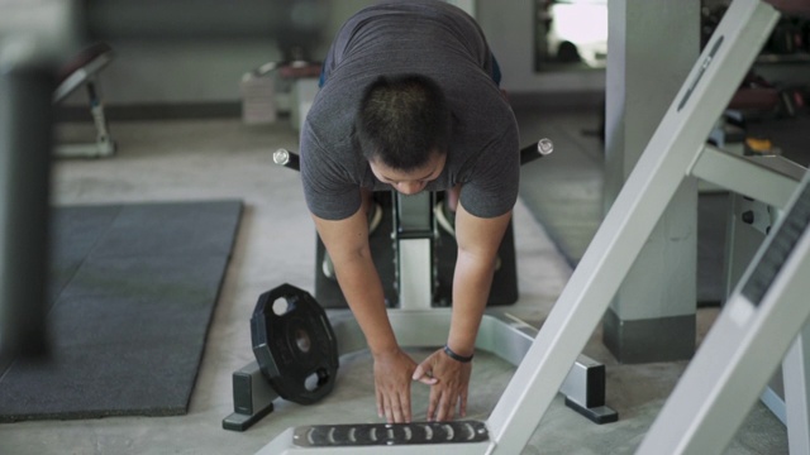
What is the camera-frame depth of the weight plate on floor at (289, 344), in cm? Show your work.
Edges: (294, 286), (294, 402)
Real size across the view ≈ 26.1 cm
Size in the image = 402 - 286 = 116 px
Focal length ≈ 1020 px
Distance from the camera = focal length · real size / size in the image = 1020 · 26.1 / 116 = 229.5 cm
